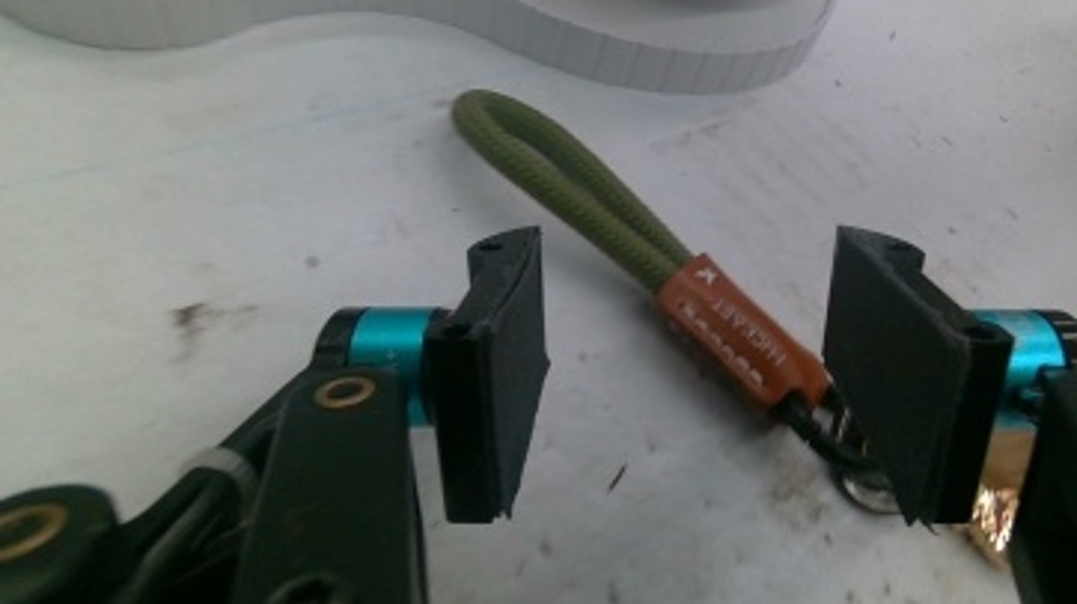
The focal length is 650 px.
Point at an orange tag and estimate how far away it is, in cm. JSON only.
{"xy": [715, 313], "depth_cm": 13.2}
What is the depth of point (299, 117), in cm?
14.6
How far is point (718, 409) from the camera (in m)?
0.136
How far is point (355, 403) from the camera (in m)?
0.068
